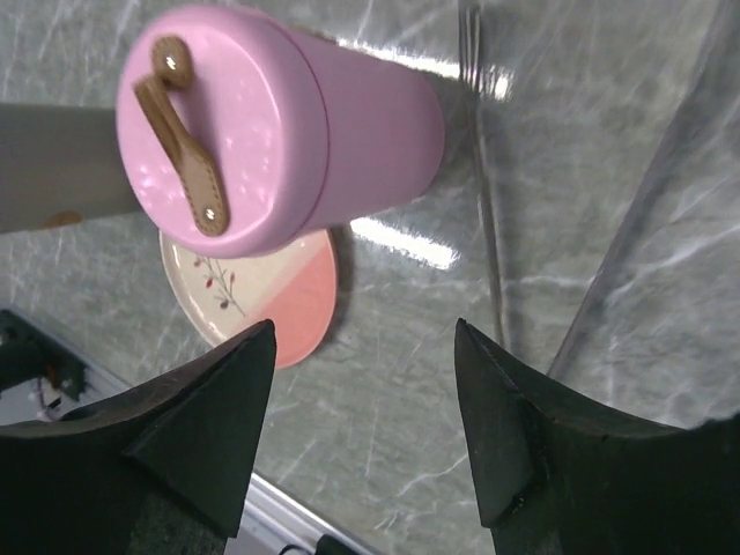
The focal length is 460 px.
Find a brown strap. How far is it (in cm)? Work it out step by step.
Position in the image: (197, 168)
Endpoints: (154, 45), (202, 232)
Span in pixels = √((202 - 154)² + (232 - 45)²) = 193 px
Physical span ≈ 7.8 cm
Distance from the camera = focal length · physical span / span in pixels = 460 · 7.8 / 193 = 18.6 cm
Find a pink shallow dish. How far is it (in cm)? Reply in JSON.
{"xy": [286, 288], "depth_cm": 39.6}
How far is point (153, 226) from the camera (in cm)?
47.4
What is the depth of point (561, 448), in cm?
6.1
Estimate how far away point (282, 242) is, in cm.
20.3
